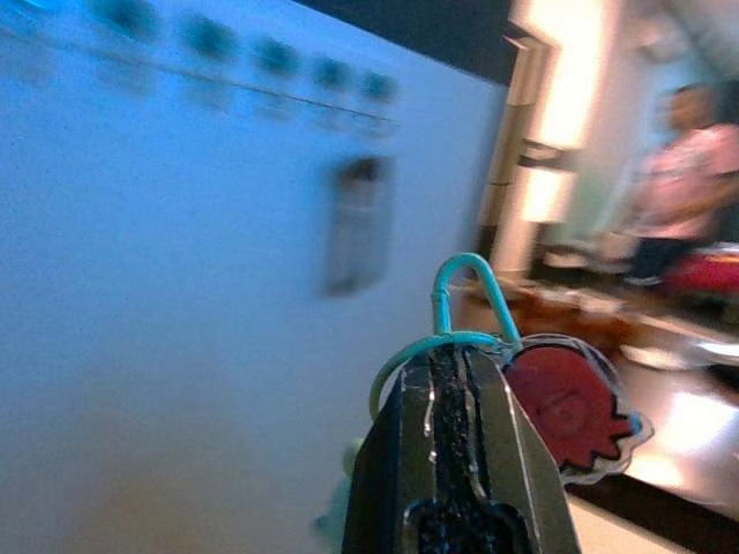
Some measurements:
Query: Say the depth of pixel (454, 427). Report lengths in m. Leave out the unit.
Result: 0.077
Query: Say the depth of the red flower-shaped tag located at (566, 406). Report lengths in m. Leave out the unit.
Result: 0.107
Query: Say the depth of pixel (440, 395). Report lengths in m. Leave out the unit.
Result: 0.084
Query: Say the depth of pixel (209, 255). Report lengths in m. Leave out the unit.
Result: 0.310
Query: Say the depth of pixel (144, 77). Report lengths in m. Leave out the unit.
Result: 0.248
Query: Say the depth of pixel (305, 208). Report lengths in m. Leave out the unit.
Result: 0.352
